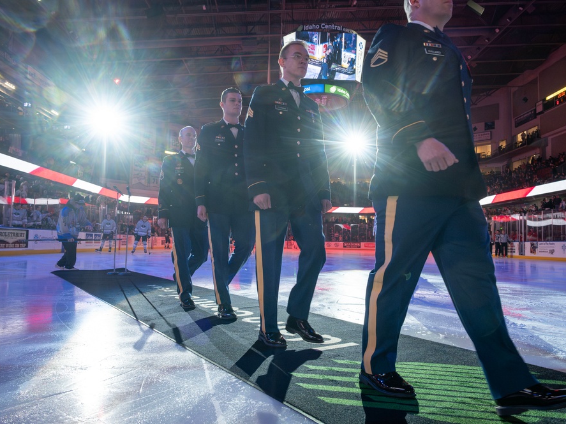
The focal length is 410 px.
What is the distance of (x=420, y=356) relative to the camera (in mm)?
2080

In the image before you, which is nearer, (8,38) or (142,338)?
(142,338)

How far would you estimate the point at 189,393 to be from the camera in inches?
60.3

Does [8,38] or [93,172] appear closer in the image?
[8,38]

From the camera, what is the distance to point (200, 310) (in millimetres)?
3444

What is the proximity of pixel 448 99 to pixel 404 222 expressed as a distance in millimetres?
510

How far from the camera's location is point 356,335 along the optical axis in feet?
8.29

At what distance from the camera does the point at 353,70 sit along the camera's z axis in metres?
15.4

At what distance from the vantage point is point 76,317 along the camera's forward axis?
9.96 ft

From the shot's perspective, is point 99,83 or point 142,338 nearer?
point 142,338

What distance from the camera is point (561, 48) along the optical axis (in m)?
22.5

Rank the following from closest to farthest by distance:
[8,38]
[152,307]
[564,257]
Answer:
1. [152,307]
2. [564,257]
3. [8,38]

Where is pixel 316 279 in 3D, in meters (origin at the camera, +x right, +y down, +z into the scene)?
(0.21, 0.42, 2.51)

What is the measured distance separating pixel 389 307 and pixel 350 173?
34.9m

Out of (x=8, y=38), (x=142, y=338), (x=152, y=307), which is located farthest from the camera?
(x=8, y=38)

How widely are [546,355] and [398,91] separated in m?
1.64

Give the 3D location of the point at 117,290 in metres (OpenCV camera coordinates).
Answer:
(-1.90, 0.90, 4.68)

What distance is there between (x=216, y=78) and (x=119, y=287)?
21316mm

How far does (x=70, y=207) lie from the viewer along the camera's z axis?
28.2 ft

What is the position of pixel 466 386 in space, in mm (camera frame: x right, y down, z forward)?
(750, 710, 1641)

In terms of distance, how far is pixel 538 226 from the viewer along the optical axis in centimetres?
1582

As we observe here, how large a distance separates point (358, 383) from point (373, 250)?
21.8 m

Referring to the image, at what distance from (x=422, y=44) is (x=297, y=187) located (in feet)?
3.63
